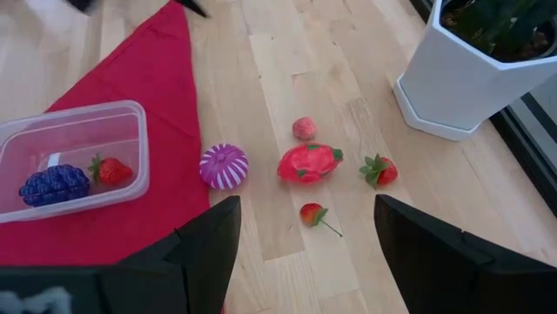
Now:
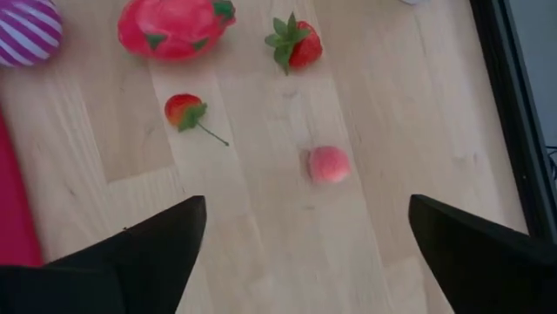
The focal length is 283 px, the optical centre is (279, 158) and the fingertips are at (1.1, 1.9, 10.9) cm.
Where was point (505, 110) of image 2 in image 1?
out of view
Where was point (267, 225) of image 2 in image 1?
[372, 300]
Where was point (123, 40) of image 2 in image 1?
[280, 174]
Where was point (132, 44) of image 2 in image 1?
[286, 175]
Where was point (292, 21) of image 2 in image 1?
[378, 157]
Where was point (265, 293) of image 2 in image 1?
out of view
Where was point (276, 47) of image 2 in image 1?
[367, 174]
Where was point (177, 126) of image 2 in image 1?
[308, 223]
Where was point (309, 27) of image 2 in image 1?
[388, 160]
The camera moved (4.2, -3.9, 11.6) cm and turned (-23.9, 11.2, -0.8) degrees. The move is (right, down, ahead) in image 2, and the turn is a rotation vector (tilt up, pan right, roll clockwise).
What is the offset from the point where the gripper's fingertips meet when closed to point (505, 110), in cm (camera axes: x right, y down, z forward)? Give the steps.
Match in image 1: out of view, so can't triangulate
Depth by eye ≈ 26.5 cm
Right of the camera ≈ 21.4 cm
Down from the camera ≈ -4.6 cm
From the fingertips = (right, down, depth) − fingertips = (21.4, -4.6, 26.5) − (1.1, 1.9, 10.9) = (20.3, -6.5, 15.6) cm
Between the fingers? no
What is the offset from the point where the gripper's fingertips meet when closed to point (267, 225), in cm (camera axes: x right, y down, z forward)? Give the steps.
Match in image 1: (372, 300)
Lens distortion: small
With the camera's turn undone = (372, 300) rotated by (23.9, -11.2, 0.8) degrees = (306, 169)
Disparity in y = 169 − 225 = -56 px
Pixels from centre = 169 − 158 = 11 px
Depth = (focal length × move down − pixels from centre × move ahead) / disparity = (283 × (-3.9) − 11 × 11.6) / (-56) = (-1103.7 − 127.6) / (-56) = -1231.3 / (-56) = 22.0 cm
Right of the camera = (x − centre x) × depth / focal length = (267 − 279) × 22.0 / 283 = -0.9 cm
Down from the camera = (y − centre y) × depth / focal length = (225 − 158) × 22.0 / 283 = 5.2 cm
From the fingertips = (right, down, depth) − fingertips = (-0.9, 5.2, 22.0) − (1.1, 1.9, 10.9) = (-2.0, 3.3, 11.1) cm
Between the fingers? no
